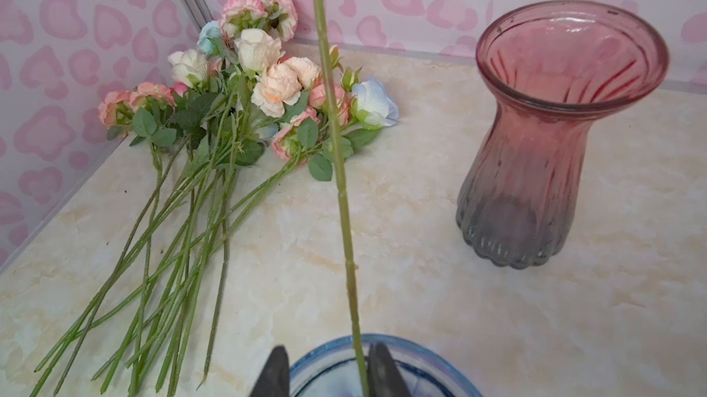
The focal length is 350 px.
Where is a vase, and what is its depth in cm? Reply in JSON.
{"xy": [570, 59], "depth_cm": 23.8}
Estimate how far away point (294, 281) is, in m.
0.397
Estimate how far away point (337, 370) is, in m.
0.145
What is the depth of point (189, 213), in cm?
47.5
